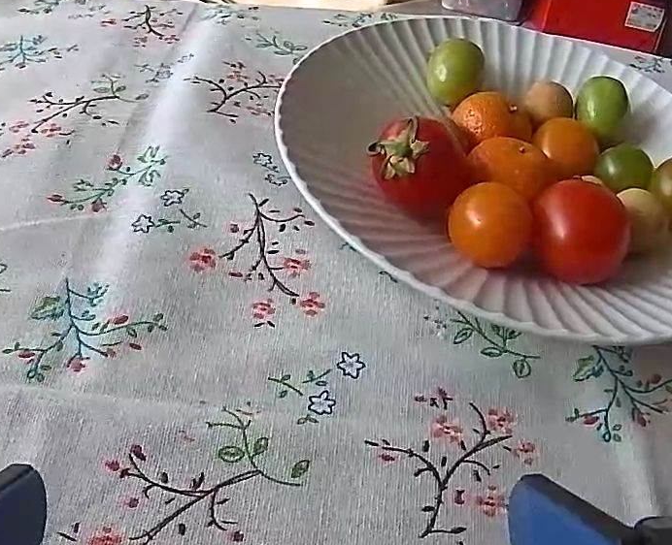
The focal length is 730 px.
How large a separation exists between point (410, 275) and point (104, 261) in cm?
12.1

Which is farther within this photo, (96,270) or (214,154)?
(214,154)

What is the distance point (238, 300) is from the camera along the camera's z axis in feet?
0.857

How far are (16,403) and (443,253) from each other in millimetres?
154

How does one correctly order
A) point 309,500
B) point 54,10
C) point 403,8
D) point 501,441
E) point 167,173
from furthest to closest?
point 403,8 > point 54,10 > point 167,173 > point 501,441 > point 309,500

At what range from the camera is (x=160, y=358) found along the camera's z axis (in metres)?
0.239

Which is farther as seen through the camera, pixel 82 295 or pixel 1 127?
pixel 1 127

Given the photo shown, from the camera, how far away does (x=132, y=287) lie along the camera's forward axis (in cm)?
25.5

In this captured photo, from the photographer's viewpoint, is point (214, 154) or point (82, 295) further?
point (214, 154)

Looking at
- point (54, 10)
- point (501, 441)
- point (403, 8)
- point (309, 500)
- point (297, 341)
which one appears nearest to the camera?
point (309, 500)

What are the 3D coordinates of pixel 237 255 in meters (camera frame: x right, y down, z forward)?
(-0.037, -0.007, 0.274)

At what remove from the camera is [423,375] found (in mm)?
245

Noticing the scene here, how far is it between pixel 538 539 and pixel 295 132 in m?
0.184

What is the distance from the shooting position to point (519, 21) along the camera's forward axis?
122.6 cm

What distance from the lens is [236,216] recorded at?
0.932ft

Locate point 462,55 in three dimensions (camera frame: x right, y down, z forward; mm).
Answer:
(58, -98, 314)

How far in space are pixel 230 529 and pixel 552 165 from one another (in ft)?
0.595

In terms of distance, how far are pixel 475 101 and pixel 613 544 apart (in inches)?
9.26

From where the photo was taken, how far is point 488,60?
1.135ft

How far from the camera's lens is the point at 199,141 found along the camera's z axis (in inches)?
12.35

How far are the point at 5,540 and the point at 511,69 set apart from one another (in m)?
0.313

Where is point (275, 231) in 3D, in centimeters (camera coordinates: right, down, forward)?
(-2.3, -1.6, 28.0)

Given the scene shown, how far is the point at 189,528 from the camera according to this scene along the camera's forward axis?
19.8cm
